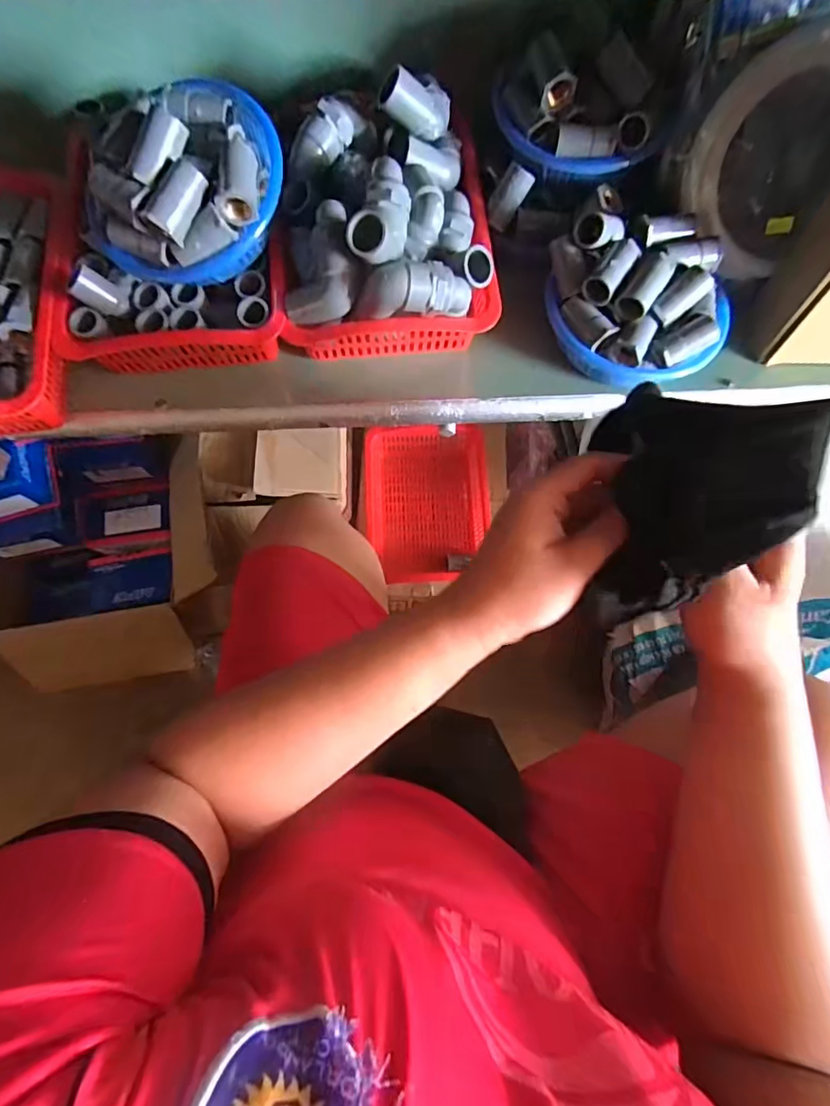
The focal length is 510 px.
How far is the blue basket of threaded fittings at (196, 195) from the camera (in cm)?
42.6
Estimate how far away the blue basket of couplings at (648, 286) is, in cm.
47.8
